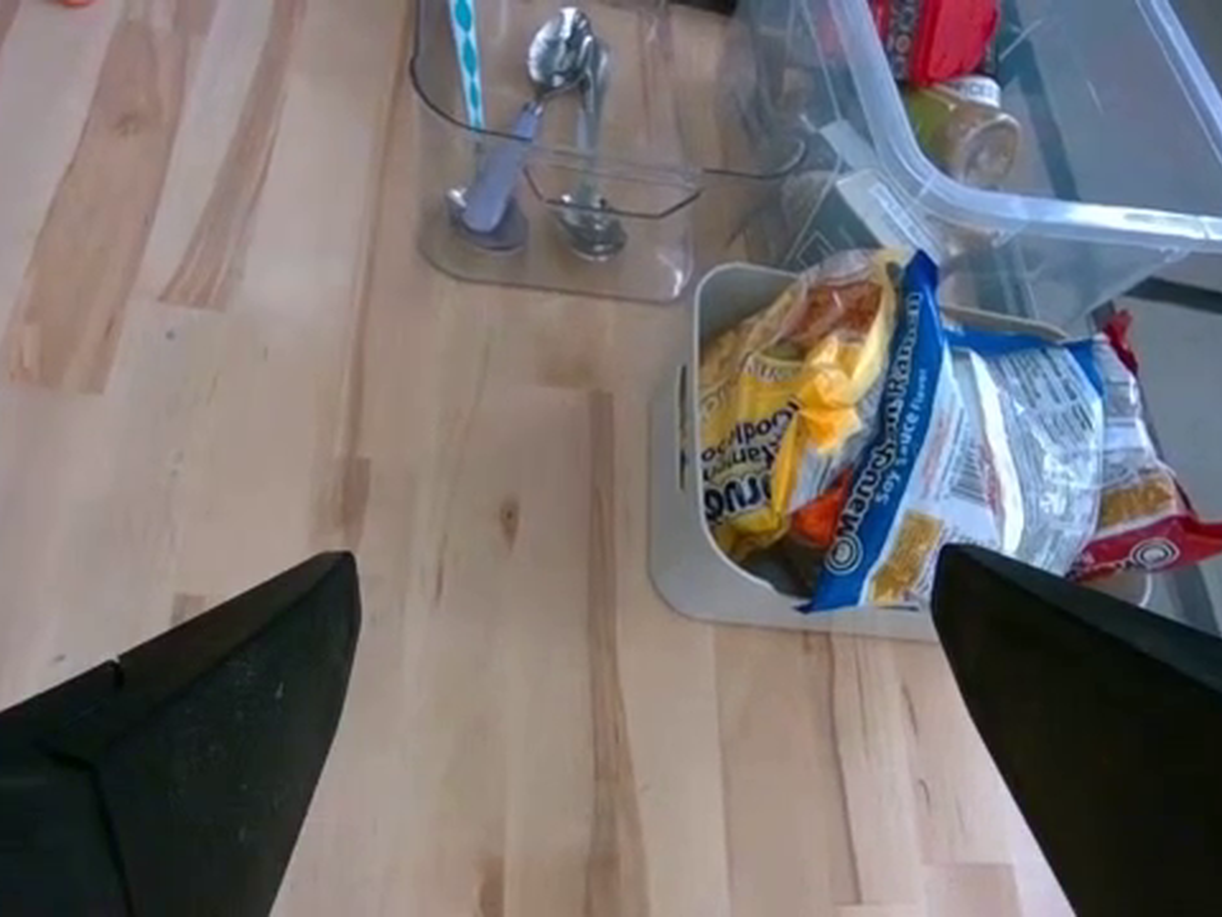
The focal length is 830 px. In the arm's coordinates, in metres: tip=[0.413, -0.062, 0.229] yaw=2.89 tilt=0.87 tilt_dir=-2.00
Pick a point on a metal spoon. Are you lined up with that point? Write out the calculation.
Metal spoon: at (556, 59)
Spot straight below the gripper: (486, 790)
Offset right in the image ≈ 0.012 m
Offset up in the image ≈ 0.390 m
Image right, in the arm's axes = (cos(yaw), sin(yaw)) = (cos(2.89), sin(2.89)) = (-0.969, 0.249)
Image up, in the arm's axes = (-sin(yaw), cos(yaw)) = (-0.249, -0.969)
Move = offset right * image right + offset up * image up = 0.012 * (-0.969, 0.249) + 0.390 * (-0.249, -0.969) = (-0.109, -0.375) m
Goal = tip + move = (0.413, -0.062) + (-0.109, -0.375) = (0.304, -0.437) m
Length of the move = sqrt((-0.109)^2 + (-0.375)^2) = 0.391 m
Lined up (within 0.02 m)? 0.391 >= 0.02, so no
